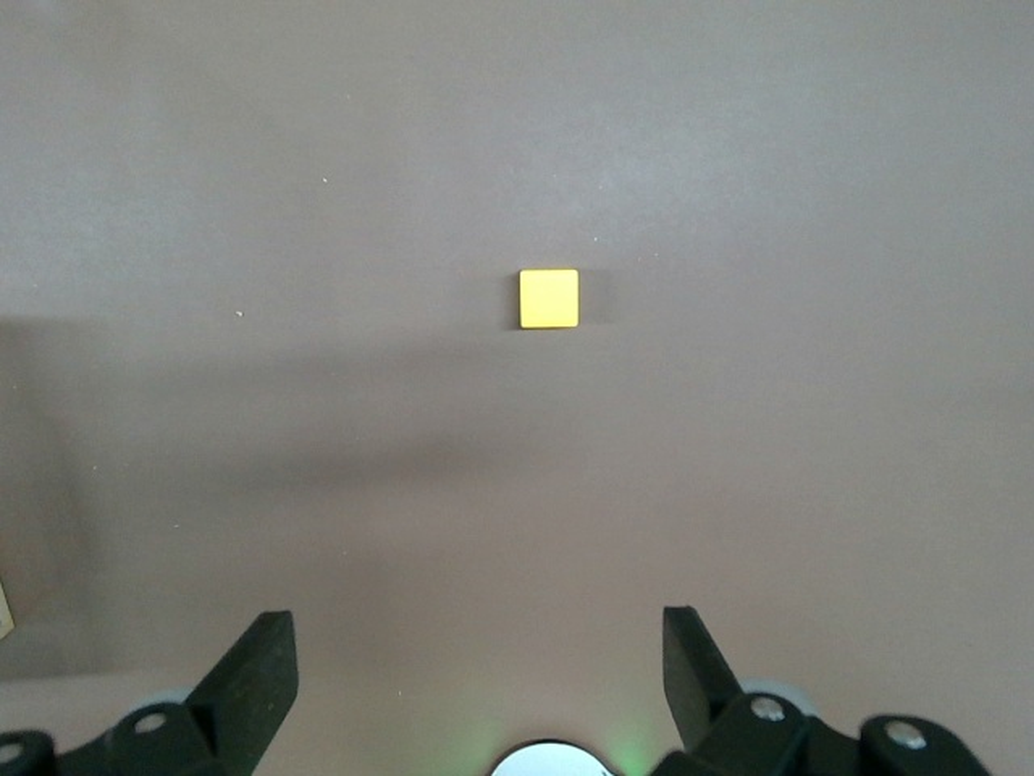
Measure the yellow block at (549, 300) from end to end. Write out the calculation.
Physical size ≈ 5.2 cm
Endpoints: (549, 269), (549, 327)
Size in the image = 327 - 269 = 58 px
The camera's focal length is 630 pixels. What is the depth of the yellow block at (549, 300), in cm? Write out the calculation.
Distance = focal length * physical size / size in the image = 630 * 5.2 / 58 = 56.5 cm
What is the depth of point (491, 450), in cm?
63.2
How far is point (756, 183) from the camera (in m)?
0.567
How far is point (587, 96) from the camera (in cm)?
55.3
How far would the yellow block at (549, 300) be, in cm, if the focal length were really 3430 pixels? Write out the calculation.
Distance = focal length * physical size / size in the image = 3430 * 5.2 / 58 = 307.5 cm
